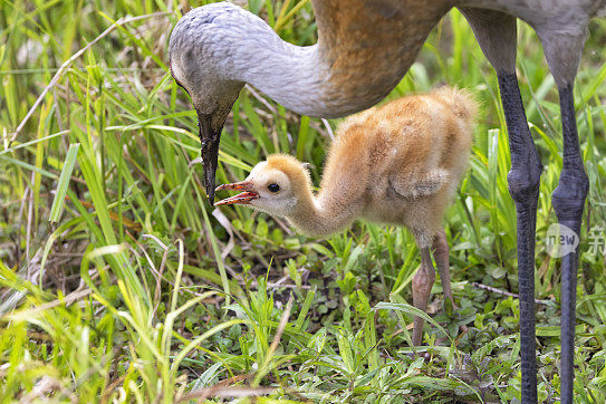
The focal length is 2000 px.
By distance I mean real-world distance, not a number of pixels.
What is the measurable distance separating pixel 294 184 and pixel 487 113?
2.52 metres

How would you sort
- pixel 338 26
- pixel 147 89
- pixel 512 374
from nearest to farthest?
pixel 338 26 → pixel 512 374 → pixel 147 89

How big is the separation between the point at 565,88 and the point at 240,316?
1932 mm

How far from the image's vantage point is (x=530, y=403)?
22.4 feet

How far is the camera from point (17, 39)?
1051 centimetres

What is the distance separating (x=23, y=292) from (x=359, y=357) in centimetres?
127

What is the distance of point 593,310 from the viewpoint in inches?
319

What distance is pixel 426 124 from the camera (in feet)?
25.7

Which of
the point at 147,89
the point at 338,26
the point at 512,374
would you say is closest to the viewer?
the point at 338,26

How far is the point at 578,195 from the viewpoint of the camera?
670 centimetres

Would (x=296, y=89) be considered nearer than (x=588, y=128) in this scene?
Yes

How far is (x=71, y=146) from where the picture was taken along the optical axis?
7867 millimetres

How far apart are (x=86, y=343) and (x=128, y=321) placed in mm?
814

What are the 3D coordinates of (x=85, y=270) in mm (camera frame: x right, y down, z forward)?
(-840, 265, 7720)

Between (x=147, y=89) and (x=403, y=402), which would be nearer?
(x=403, y=402)

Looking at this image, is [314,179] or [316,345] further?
[314,179]

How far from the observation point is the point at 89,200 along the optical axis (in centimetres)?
925

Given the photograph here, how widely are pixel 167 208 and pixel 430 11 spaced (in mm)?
3142

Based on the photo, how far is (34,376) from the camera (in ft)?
18.7

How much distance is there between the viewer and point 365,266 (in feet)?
28.9

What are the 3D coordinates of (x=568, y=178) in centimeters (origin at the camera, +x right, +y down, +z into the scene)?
(90, -8, 672)

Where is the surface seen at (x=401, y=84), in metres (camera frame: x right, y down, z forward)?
(0.46, -0.55, 9.32)

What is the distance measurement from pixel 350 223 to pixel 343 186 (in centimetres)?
32
